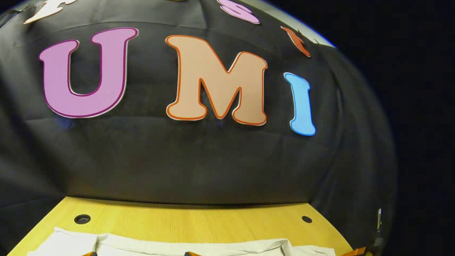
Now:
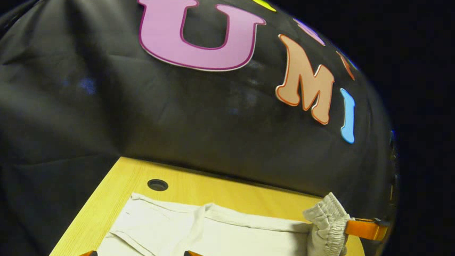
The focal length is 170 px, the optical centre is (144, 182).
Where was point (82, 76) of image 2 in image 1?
[16, 139]
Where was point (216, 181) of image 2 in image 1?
[138, 210]
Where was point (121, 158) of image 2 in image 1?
[65, 198]
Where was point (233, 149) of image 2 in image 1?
[146, 178]
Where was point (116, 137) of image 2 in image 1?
[54, 183]
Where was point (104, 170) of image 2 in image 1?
[53, 208]
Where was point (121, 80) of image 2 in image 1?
[43, 139]
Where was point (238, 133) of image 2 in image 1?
[145, 163]
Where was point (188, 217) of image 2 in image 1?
[89, 245]
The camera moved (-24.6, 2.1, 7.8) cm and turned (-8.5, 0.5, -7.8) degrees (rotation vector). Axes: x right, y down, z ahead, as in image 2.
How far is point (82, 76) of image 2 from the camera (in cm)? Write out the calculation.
Match in image 1: (16, 139)
Lens distortion: too large to triangulate
Depth by eye ≈ 34.1 cm
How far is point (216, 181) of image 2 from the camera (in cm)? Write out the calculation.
Match in image 1: (138, 210)
Lens distortion: too large to triangulate
Depth by eye ≈ 47.7 cm
